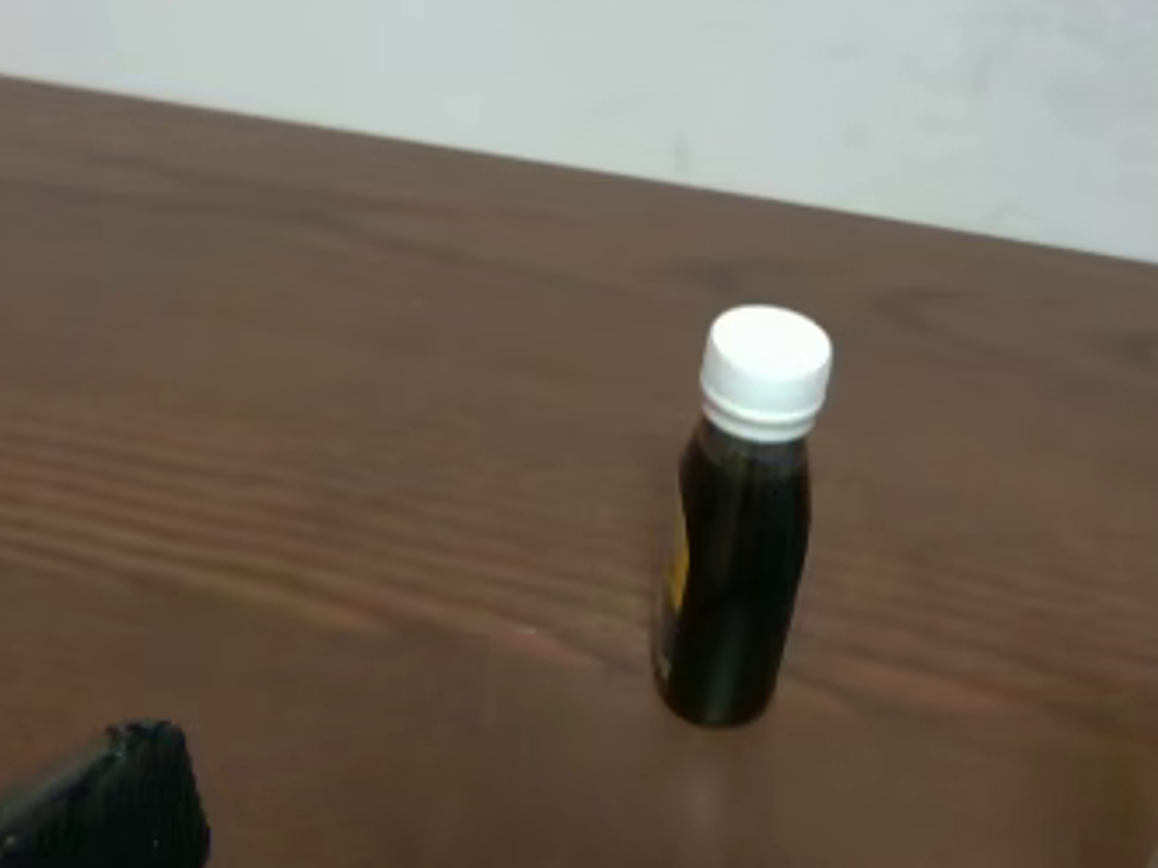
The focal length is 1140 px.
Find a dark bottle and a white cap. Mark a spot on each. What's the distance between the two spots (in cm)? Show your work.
Dark bottle: at (746, 477), depth ≈ 27.0 cm
White cap: at (767, 351), depth ≈ 26.2 cm
Gap in the image plane ≈ 3.0 cm
Depth gap = 27.0 − 26.2 = 0.8 cm
Straight-line distance = √(gap in the image plane² + depth gap²) = √(3.0² + 0.8²) = 3.1 cm
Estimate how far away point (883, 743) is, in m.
0.313
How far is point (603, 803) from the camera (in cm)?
28.5
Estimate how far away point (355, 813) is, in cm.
27.3
